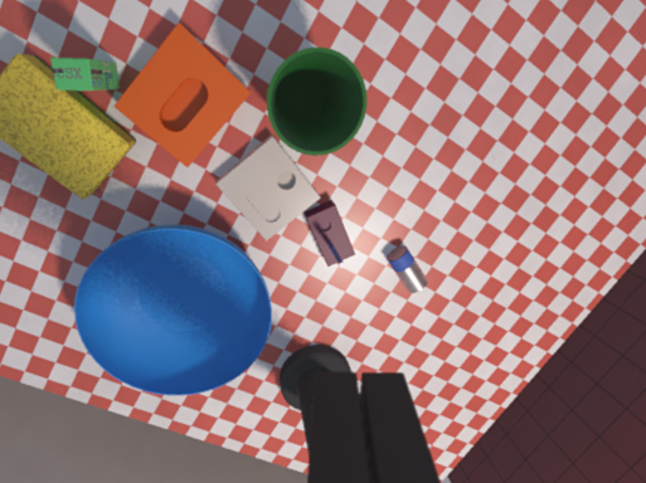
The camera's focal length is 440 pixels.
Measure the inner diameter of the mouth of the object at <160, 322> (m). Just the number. 0.183
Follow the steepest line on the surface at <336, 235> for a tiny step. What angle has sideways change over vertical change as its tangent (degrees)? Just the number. 89
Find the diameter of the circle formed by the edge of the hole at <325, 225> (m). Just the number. 0.012
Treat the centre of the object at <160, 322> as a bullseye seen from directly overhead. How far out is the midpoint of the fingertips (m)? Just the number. 0.181
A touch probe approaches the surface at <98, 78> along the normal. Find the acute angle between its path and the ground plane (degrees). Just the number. 0
